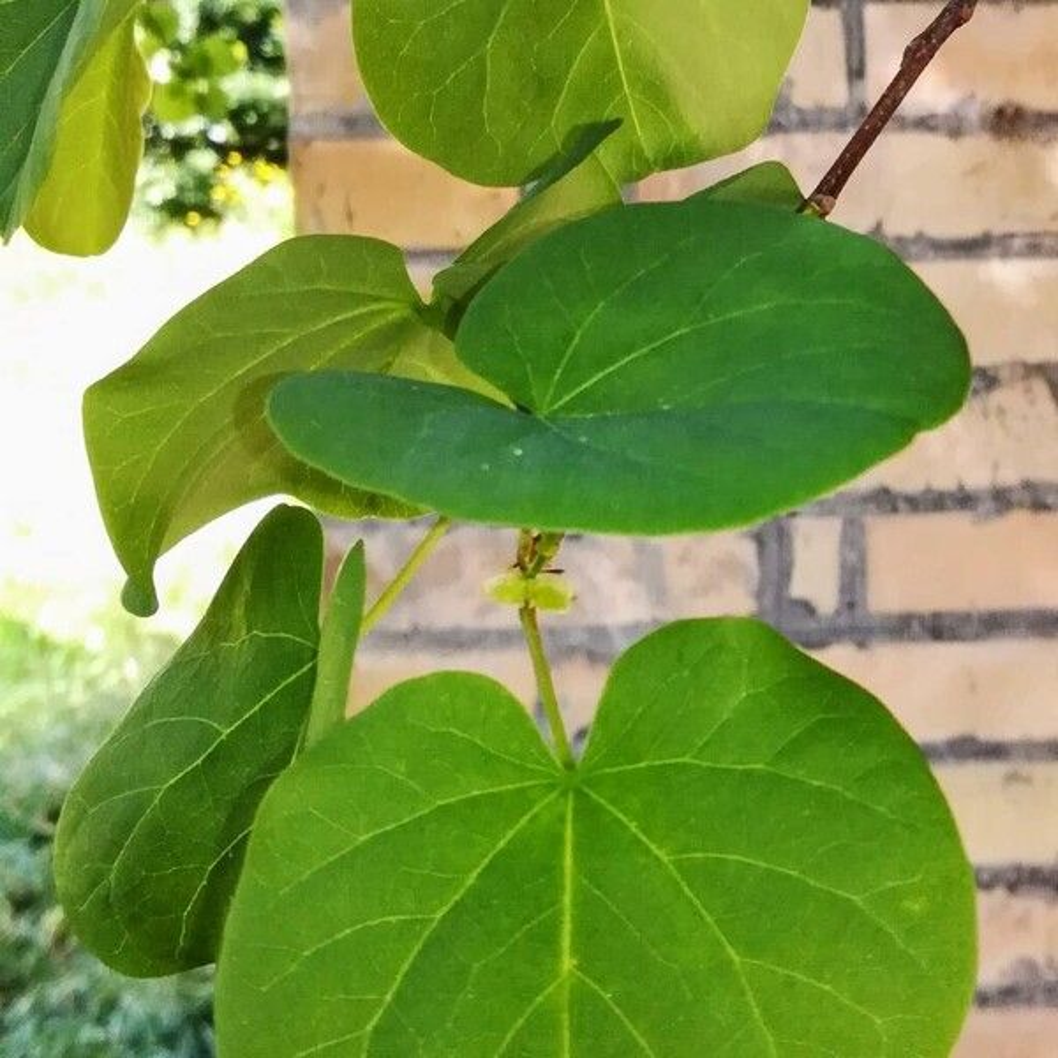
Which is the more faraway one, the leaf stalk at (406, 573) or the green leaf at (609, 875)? The leaf stalk
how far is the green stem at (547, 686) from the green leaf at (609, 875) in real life ~35 mm
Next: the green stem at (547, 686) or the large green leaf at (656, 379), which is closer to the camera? The large green leaf
